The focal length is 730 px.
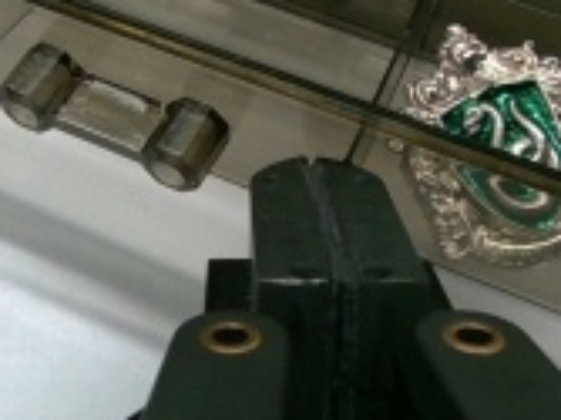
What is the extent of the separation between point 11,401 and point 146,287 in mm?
31

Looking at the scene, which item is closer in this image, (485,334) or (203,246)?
(485,334)

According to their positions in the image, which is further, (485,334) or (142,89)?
(142,89)

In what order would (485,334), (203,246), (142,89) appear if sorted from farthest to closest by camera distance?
1. (203,246)
2. (142,89)
3. (485,334)

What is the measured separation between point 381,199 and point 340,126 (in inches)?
0.43

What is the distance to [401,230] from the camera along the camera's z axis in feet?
0.285

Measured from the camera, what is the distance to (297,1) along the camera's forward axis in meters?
0.188

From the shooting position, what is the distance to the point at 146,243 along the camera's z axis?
0.147 m

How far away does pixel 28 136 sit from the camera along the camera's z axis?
0.159 metres

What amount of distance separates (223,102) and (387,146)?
0.077ft

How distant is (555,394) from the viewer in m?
0.064

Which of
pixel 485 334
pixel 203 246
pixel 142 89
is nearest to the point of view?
pixel 485 334

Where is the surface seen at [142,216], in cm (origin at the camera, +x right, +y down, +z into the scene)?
(-2.8, 0.1, 15.0)

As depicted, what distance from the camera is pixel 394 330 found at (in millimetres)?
79

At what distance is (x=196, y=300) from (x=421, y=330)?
0.246 ft

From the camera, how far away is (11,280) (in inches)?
5.45

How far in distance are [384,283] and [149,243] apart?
0.257ft

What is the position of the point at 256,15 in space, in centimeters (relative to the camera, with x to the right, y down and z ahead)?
(-0.6, -5.1, 18.9)

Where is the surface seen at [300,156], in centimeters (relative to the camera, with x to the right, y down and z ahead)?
(0.3, -0.8, 10.5)

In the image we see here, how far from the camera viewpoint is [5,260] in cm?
14.1

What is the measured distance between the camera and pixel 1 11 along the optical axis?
0.400 feet
